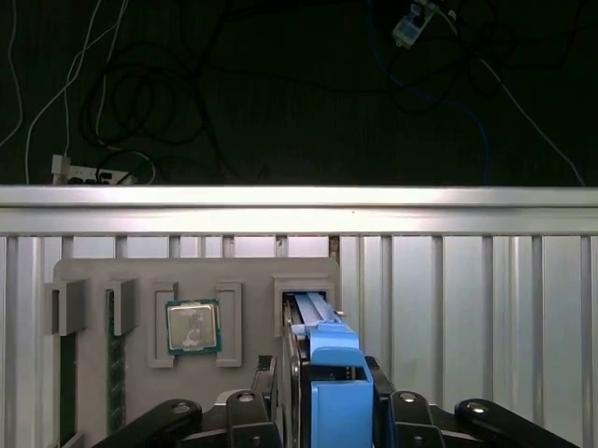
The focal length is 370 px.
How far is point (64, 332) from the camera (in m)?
0.240
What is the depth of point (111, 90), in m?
1.104
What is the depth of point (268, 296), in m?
0.266
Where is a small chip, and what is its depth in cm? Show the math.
Location: (193, 329)
Edge pixels: (191, 301), (194, 351)
Apparent size = √((194 − 191)² + (351 − 301)²) = 50 px
True size ≈ 3.5 cm
Distance from the camera = focal length × true size ÷ apparent size = 370 × 3.5 ÷ 50 = 25.9 cm
